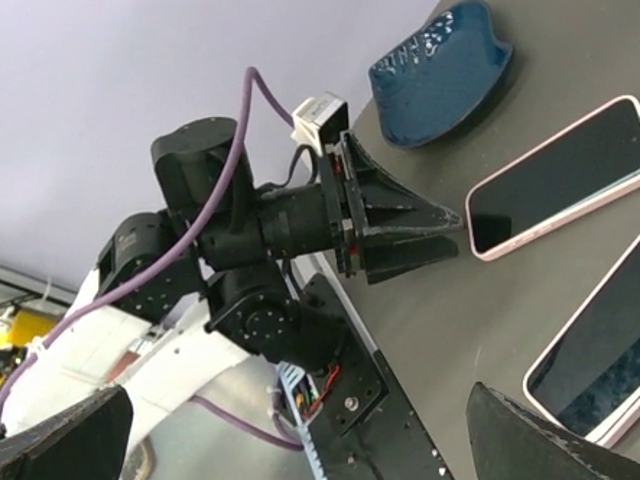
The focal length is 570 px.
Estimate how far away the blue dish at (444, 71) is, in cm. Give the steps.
Physical size ~ 14.1 cm
Edge pixels: (380, 121), (495, 34)
Apparent size = sqrt((495 - 380)**2 + (121 - 34)**2) = 144 px
Distance = focal length * physical size / apparent size = 570 * 14.1 / 144 = 55.8 cm
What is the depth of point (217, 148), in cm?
40.3
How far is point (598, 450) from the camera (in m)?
0.101
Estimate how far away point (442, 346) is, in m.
0.487
